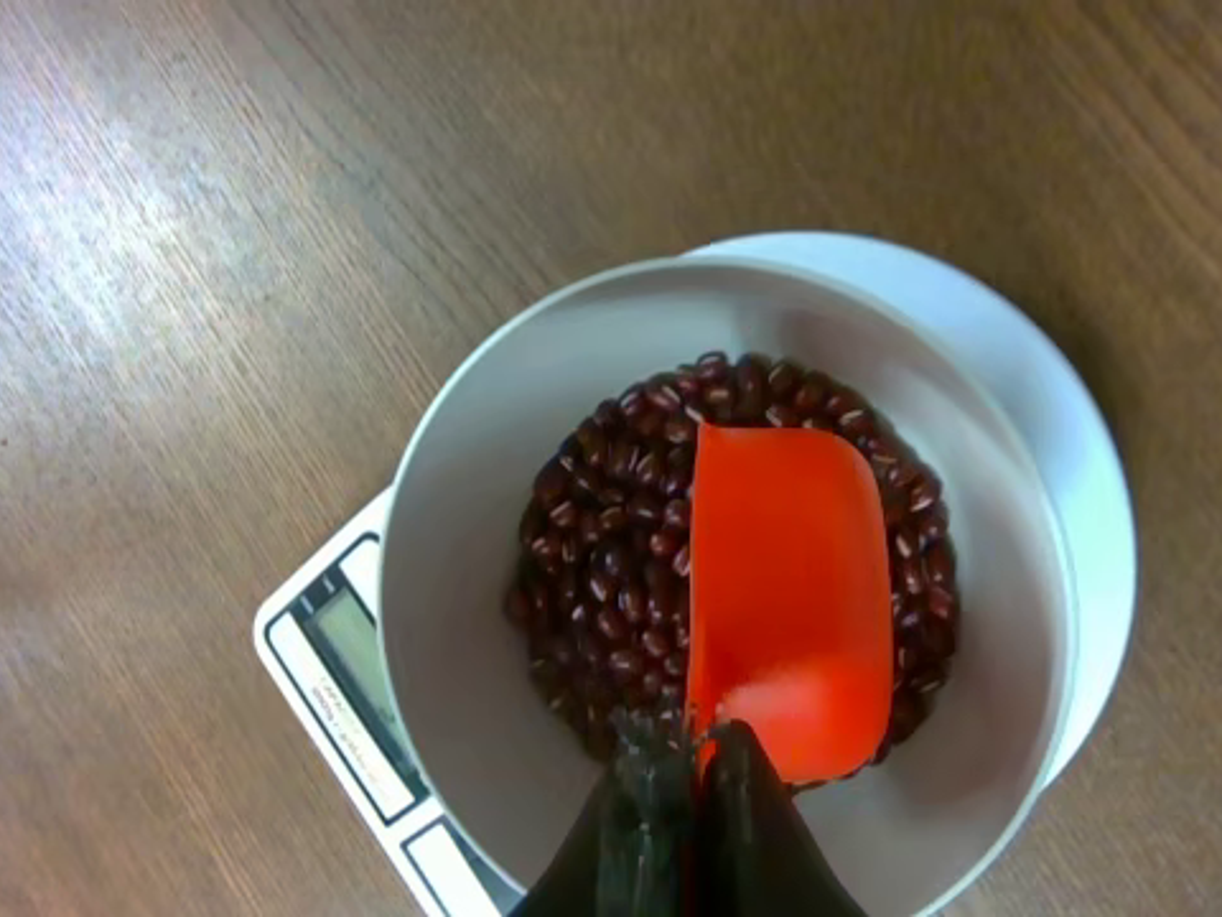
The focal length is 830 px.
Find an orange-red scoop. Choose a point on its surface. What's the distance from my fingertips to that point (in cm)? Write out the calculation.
Where the fingertips would meet: pixel (701, 760), depth ≈ 9.5 cm
Orange-red scoop: pixel (793, 571), depth ≈ 10.8 cm
Ahead = object depth - fingertip depth = 10.8 - 9.5 = 1.3 cm
Right of the fingertips ≈ 1.2 cm
Down from the fingertips ≈ -2.0 cm
Straight-line distance = √(ahead² + right² + down²) = √(1.3² + 1.2² + (-2.0)²) = 2.7 cm
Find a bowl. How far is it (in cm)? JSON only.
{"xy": [910, 824], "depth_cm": 15.1}
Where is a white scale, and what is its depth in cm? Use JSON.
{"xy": [316, 615], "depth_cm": 23.3}
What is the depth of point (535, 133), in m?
0.232
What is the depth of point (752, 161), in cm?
21.9
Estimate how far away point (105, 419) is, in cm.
26.9
